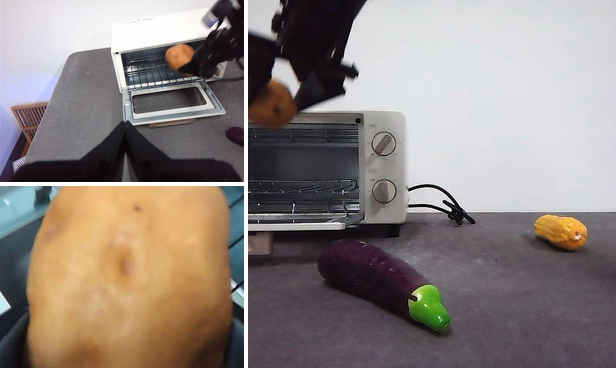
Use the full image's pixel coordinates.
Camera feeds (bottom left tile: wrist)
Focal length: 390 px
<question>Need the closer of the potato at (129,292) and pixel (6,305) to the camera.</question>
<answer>Going with the potato at (129,292).</answer>
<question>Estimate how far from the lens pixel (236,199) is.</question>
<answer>Roughly 33 centimetres from the viewpoint.</answer>
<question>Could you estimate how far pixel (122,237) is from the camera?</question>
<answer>Estimated at 9 centimetres.</answer>
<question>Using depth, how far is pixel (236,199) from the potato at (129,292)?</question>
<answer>27 centimetres or so.</answer>
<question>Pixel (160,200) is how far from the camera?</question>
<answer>About 9 centimetres from the camera.</answer>
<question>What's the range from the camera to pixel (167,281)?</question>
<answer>It's roughly 9 centimetres from the lens.</answer>
